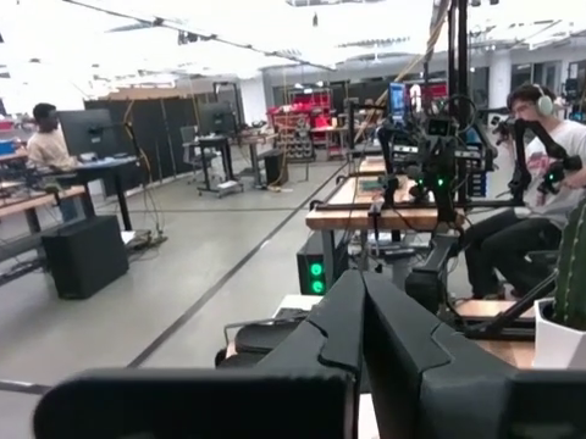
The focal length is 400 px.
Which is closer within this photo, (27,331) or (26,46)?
(27,331)

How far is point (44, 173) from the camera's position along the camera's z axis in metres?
4.293

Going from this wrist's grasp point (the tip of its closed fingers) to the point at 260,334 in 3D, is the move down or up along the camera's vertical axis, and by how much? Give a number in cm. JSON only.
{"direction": "down", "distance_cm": 17.9}

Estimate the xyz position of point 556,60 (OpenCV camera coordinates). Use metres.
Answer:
(3.490, -2.120, 4.910)

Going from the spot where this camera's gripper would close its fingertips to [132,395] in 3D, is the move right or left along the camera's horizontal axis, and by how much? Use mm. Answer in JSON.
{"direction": "left", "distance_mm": 35}

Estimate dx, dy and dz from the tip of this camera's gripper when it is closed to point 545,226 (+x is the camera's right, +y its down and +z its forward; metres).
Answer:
(1.426, 0.018, 2.022)

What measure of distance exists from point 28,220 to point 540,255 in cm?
420.9

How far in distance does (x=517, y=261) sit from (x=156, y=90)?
5422mm

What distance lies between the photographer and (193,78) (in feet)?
19.860

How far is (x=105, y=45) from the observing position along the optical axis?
5.372m

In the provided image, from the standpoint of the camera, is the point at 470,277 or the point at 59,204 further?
the point at 59,204

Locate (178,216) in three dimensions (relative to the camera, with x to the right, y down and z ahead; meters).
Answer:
(-1.691, -0.045, 6.117)

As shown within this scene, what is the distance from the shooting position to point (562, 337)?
643 millimetres

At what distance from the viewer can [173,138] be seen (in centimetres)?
632.6

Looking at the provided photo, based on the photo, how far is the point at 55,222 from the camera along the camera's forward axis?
424.0 centimetres

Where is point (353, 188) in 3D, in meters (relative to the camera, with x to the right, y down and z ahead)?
(0.412, -0.210, 2.650)

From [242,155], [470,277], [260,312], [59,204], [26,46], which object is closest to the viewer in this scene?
[470,277]

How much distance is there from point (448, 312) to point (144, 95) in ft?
19.201

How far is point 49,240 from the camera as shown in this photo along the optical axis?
11.681ft

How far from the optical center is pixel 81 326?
3183mm

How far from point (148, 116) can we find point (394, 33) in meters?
3.682

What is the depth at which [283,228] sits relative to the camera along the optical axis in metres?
5.061

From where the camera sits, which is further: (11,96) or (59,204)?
(11,96)

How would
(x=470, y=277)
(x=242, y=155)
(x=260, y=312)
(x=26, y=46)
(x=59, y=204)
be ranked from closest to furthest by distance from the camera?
(x=470, y=277) → (x=260, y=312) → (x=59, y=204) → (x=26, y=46) → (x=242, y=155)

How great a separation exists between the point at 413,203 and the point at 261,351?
1.659 m

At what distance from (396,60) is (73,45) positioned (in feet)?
13.842

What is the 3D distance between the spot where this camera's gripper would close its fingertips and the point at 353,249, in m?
3.219
